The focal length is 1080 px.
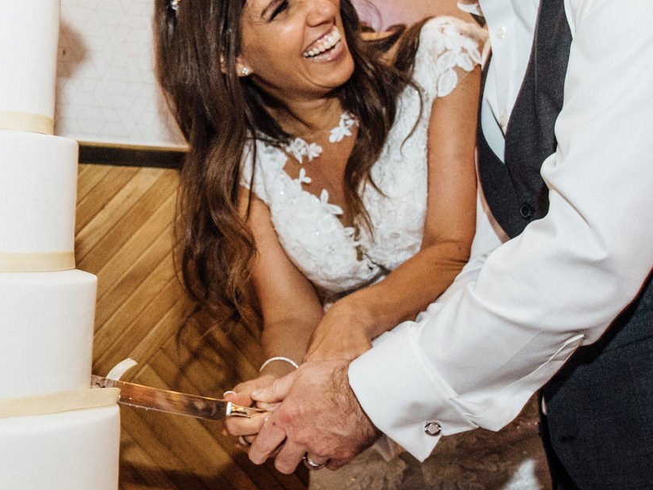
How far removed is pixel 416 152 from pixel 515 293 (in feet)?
2.93

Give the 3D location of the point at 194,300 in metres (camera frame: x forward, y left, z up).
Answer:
(2.60, 0.32, -0.13)

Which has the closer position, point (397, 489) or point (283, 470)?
point (283, 470)

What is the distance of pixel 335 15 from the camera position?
2.32m

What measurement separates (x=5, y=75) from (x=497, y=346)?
0.78m

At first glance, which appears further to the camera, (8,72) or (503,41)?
(503,41)

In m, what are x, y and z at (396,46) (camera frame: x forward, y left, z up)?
(2.45, -0.15, 0.45)

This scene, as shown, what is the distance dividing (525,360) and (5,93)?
807 millimetres

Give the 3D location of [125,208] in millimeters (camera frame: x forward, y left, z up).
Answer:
(2606, 495, 90)

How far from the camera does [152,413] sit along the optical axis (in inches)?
104

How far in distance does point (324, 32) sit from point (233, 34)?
8.0 inches

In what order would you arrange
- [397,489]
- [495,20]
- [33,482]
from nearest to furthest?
[33,482] < [495,20] < [397,489]

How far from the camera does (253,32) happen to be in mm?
2310

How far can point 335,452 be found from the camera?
1776mm

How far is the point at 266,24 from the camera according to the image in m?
2.29

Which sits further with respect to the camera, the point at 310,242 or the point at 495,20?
the point at 310,242

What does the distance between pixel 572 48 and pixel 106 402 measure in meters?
0.83

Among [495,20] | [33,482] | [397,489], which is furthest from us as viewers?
[397,489]

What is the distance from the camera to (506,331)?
59.9 inches

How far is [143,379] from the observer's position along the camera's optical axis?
8.67ft

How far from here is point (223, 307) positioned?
258 centimetres

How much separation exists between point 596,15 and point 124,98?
147 cm

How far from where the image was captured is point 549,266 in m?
1.48
